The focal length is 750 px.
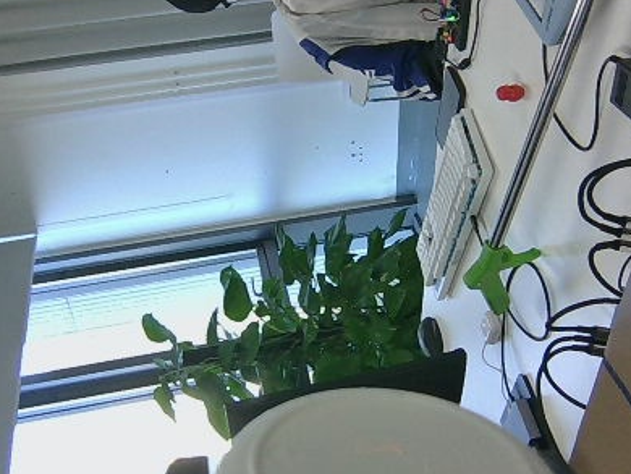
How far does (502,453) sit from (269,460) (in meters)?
0.039

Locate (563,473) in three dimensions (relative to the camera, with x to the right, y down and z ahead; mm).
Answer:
(46, 44, 142)

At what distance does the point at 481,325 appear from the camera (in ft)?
4.198

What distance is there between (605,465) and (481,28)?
621 mm

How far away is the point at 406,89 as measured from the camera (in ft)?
5.261

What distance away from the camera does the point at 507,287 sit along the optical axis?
1148mm

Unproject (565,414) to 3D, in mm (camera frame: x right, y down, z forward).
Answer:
(322, 229, 979)

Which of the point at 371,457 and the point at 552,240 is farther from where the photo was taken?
the point at 552,240

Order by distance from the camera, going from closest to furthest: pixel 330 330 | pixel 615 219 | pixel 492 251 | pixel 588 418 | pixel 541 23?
pixel 615 219 → pixel 588 418 → pixel 541 23 → pixel 492 251 → pixel 330 330

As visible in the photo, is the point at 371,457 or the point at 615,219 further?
the point at 615,219

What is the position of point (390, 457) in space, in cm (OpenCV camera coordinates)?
(1.2, 3.6, 12.5)

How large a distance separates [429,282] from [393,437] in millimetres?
1377

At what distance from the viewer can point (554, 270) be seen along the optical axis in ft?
3.253

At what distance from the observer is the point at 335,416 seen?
0.135m

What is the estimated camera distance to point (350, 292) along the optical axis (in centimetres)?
306.7

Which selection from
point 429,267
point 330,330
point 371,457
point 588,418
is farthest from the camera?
point 330,330

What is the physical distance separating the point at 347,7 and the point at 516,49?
0.569 m

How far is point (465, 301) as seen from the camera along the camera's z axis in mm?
1377

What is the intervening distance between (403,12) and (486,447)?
4.745 feet

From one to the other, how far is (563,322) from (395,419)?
2.723ft

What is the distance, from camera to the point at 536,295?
1061mm

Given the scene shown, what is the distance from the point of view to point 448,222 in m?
1.300
